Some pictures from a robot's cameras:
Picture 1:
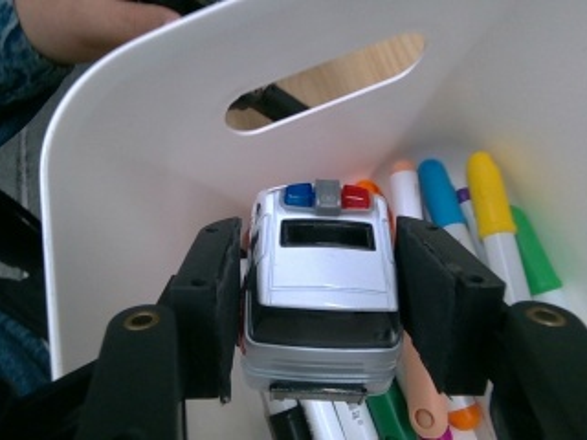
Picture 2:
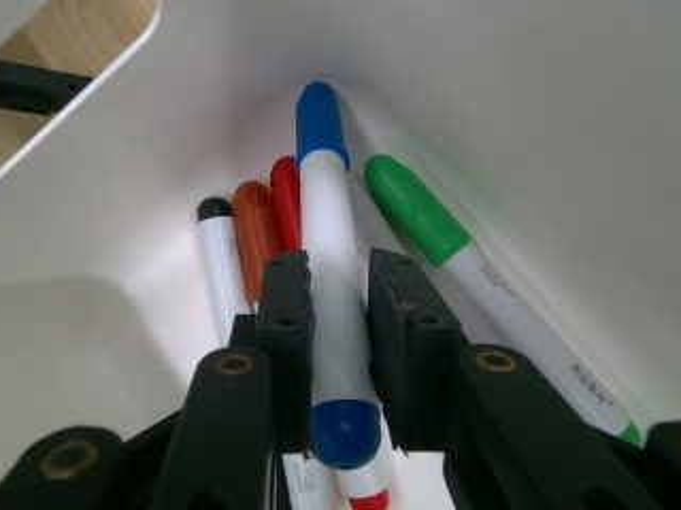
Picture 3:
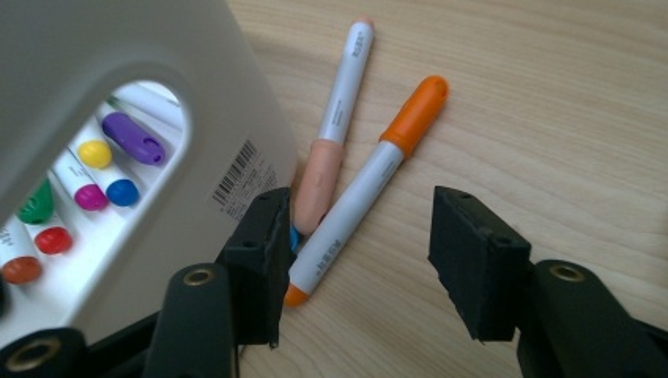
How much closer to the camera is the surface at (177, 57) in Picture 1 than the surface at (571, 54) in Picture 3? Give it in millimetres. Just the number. 63
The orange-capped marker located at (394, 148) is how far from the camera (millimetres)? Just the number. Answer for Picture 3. 165
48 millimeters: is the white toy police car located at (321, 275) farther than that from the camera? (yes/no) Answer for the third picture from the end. Yes.
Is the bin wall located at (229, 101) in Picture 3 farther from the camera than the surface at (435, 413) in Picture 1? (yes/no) No.
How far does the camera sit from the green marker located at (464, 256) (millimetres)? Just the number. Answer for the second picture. 168
